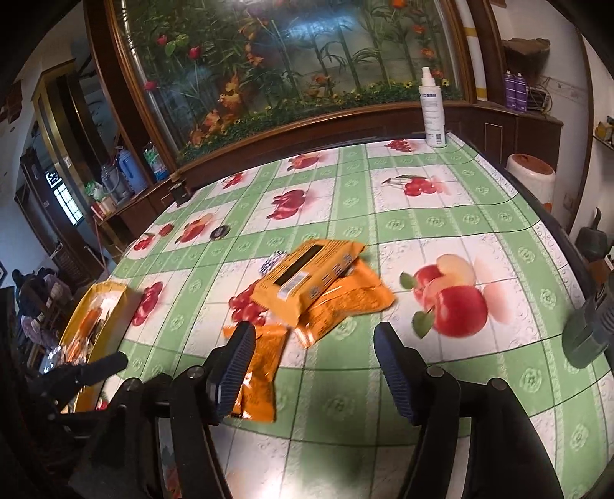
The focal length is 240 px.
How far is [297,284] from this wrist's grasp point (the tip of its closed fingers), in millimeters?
67

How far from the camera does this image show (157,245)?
0.443 meters

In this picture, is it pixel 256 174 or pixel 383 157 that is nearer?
pixel 383 157

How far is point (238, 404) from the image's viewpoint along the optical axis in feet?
0.494

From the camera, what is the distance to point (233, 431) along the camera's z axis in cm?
14.4

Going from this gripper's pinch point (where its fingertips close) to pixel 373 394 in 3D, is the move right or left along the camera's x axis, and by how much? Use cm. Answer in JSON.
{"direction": "right", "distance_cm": 4.1}

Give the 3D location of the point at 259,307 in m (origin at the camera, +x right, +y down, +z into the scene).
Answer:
(-0.054, 0.043, 0.232)

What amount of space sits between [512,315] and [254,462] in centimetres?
23.4

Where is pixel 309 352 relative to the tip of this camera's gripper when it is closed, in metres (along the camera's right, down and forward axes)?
(-0.004, 0.035, 0.054)

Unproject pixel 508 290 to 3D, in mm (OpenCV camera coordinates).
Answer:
(176, 23, 159)

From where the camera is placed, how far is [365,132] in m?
1.025

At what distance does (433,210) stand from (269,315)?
228 millimetres

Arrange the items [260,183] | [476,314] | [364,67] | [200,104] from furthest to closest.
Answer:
1. [200,104]
2. [364,67]
3. [260,183]
4. [476,314]

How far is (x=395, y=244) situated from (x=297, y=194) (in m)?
0.210

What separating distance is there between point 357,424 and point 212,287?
0.228 m

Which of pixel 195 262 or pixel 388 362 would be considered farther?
pixel 195 262

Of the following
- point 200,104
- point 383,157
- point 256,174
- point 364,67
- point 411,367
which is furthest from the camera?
point 200,104

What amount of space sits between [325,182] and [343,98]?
2.955ft

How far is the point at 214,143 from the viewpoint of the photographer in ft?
3.814

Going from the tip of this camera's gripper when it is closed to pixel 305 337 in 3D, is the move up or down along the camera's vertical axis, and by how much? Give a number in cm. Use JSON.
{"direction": "down", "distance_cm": 2.4}

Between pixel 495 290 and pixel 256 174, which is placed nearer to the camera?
pixel 495 290

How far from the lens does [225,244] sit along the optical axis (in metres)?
0.342

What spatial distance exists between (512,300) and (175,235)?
56.0 centimetres

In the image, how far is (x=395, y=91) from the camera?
2.962ft

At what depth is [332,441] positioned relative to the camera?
0.126m

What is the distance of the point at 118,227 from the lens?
5.235 ft

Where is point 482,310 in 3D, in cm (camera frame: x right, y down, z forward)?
(14.0, 3.8, 15.7)
